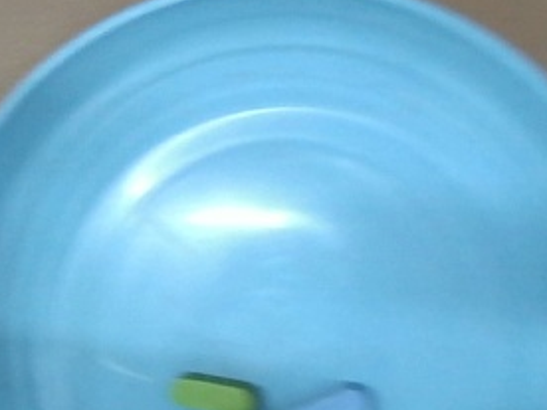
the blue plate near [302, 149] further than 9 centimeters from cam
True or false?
True.

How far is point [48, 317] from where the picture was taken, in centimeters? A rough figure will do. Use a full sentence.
Looking through the camera, point [48, 317] is about 22 centimeters away.

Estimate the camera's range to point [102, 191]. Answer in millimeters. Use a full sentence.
Seen from the camera, point [102, 191] lies at a depth of 219 millimeters.

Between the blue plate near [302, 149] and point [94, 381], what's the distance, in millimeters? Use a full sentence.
The Euclidean distance from the blue plate near [302, 149] to point [94, 381] measures 91 millimeters.

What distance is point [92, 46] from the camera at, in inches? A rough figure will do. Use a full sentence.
From where the picture was taken, point [92, 46] is about 8 inches away.

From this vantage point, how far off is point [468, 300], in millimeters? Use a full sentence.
The range from the camera to point [468, 300] is 206 millimeters.

